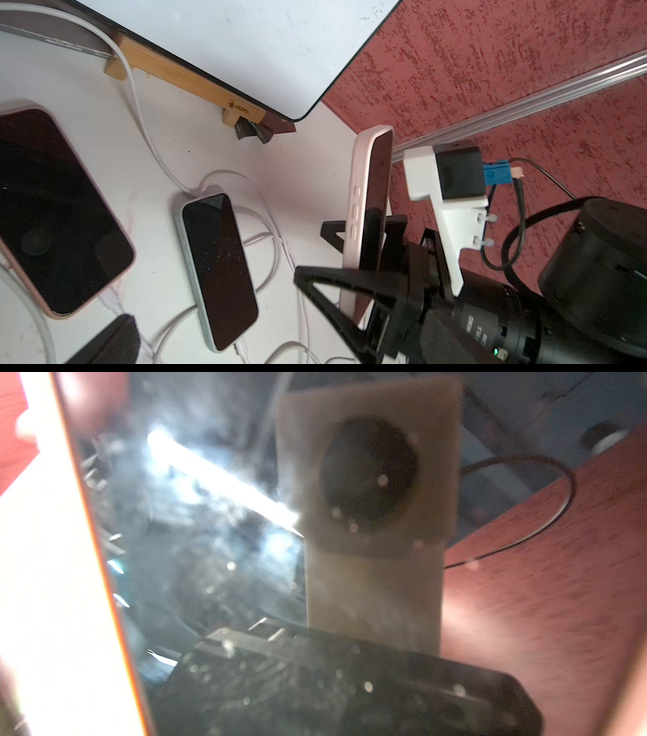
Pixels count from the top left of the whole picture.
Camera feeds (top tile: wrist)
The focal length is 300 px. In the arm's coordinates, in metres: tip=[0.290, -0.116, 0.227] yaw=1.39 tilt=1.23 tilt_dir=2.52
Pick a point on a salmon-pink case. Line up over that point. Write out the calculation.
Salmon-pink case: at (33, 211)
Where the gripper would land: (49, 341)
Gap right in the image ≈ -0.041 m
Gap up in the image ≈ 0.078 m
Image right, in the arm's axes = (cos(yaw), sin(yaw)) = (cos(1.39), sin(1.39)) = (0.180, 0.984)
Image up, in the arm's axes = (-sin(yaw), cos(yaw)) = (-0.984, 0.180)
Move = gap right × image right + gap up × image up = -0.041 × (0.180, 0.984) + 0.078 × (-0.984, 0.180) = (-0.084, -0.026) m
New position = tip + move = (0.290, -0.116) + (-0.084, -0.026) = (0.206, -0.142) m
Length of the move = √((-0.084)² + (-0.026)²) = 0.088 m
Lined up already (within 0.02 m)? 0.088 ≥ 0.02, so no
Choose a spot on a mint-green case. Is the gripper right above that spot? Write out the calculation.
Mint-green case: at (218, 271)
Where the gripper would land: (49, 341)
Gap right in the image ≈ 0.135 m
Gap up in the image ≈ 0.066 m
Image right, in the arm's axes = (cos(yaw), sin(yaw)) = (cos(1.39), sin(1.39)) = (0.180, 0.984)
Image up, in the arm's axes = (-sin(yaw), cos(yaw)) = (-0.984, 0.180)
Move = gap right × image right + gap up × image up = 0.135 × (0.180, 0.984) + 0.066 × (-0.984, 0.180) = (-0.041, 0.145) m
New position = tip + move = (0.290, -0.116) + (-0.041, 0.145) = (0.249, 0.029) m
Length of the move = √((-0.041)² + 0.145²) = 0.151 m
Lined up (within 0.02 m)? 0.151 ≥ 0.02, so no
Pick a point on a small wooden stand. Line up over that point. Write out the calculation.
Small wooden stand: at (181, 74)
Where the gripper would land: (49, 341)
Gap right in the image ≈ 0.022 m
Gap up in the image ≈ 0.231 m
Image right, in the arm's axes = (cos(yaw), sin(yaw)) = (cos(1.39), sin(1.39)) = (0.180, 0.984)
Image up, in the arm's axes = (-sin(yaw), cos(yaw)) = (-0.984, 0.180)
Move = gap right × image right + gap up × image up = 0.022 × (0.180, 0.984) + 0.231 × (-0.984, 0.180) = (-0.223, 0.063) m
New position = tip + move = (0.290, -0.116) + (-0.223, 0.063) = (0.067, -0.053) m
Length of the move = √((-0.223)² + 0.063²) = 0.232 m
Lined up already (within 0.02 m)? 0.232 ≥ 0.02, so no
